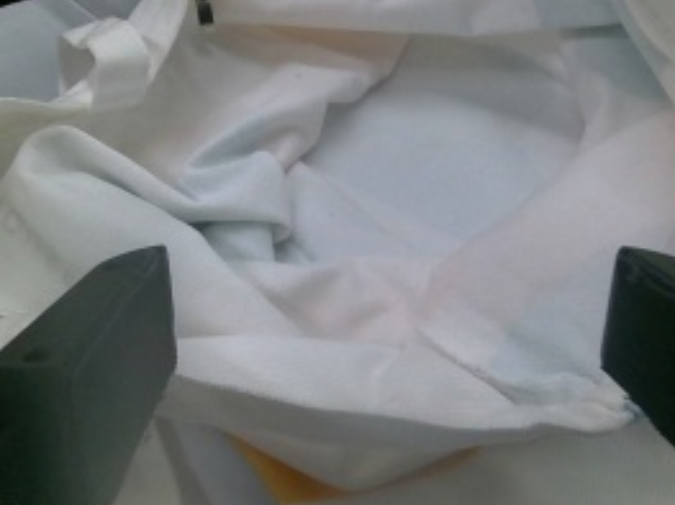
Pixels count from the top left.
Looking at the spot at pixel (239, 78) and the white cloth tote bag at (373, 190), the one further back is the spot at pixel (239, 78).
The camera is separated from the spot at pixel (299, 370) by 0.141 m.
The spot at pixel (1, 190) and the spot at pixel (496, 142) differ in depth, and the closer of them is the spot at pixel (1, 190).
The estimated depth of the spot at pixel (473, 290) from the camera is 0.170 m.
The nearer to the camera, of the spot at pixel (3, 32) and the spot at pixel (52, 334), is the spot at pixel (52, 334).
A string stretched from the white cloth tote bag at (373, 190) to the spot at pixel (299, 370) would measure 0.125 m.
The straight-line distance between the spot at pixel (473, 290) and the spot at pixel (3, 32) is 0.463 m.
